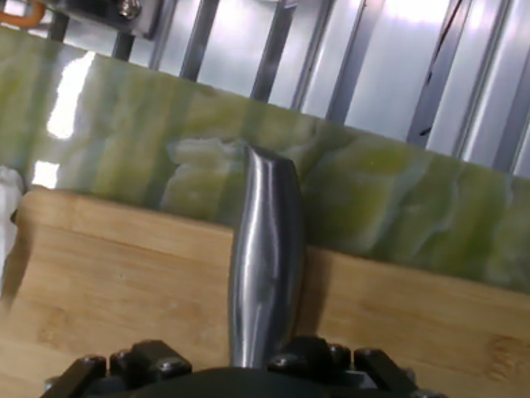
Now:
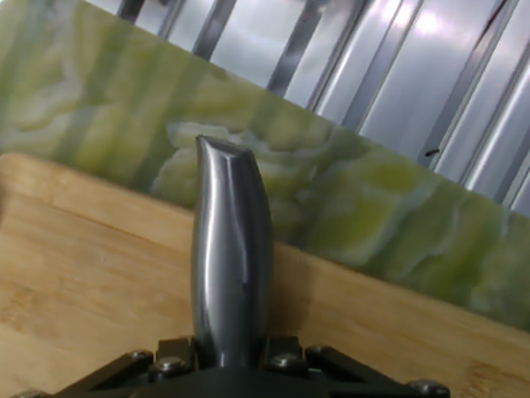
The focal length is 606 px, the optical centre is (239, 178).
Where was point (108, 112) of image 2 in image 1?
[115, 142]
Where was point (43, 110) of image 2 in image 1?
[61, 150]
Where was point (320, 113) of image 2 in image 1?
[304, 111]
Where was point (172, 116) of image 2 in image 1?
[170, 136]
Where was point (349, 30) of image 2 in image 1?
[319, 30]
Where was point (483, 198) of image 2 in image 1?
[481, 167]
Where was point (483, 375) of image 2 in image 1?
[506, 349]
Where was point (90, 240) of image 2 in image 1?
[107, 257]
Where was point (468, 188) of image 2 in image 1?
[465, 160]
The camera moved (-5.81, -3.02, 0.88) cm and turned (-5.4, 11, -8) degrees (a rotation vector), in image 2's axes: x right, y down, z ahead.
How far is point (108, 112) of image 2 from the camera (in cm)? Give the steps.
Match in image 1: (115, 142)
Lens distortion: small
Corrected for the turn = (115, 142) rotated by (5.4, -11, 8) degrees = (-4, 53)
Shift in x = -4 − 108 = -112 px
Pixels from centre = -4 − 239 = -243 px
Depth = (focal length × move right − pixels from centre × move ahead) / shift = (606 × (-5.81) − (-243) × 0.88) / (-112) = (-3520.86 − (-213.84)) / (-112) = -3307.02 / (-112) = 29.5 cm
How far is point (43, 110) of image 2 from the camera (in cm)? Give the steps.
Match in image 1: (61, 150)
Lens distortion: small
Corrected for the turn = (61, 150) rotated by (5.4, -11, 8) degrees = (-67, 52)
Shift in x = -67 − 43 = -110 px
Pixels from centre = -67 − 239 = -306 px
Depth = (focal length × move right − pixels from centre × move ahead) / shift = (606 × (-5.81) − (-306) × 0.88) / (-110) = (-3520.86 − (-269.28)) / (-110) = -3251.58 / (-110) = 29.6 cm
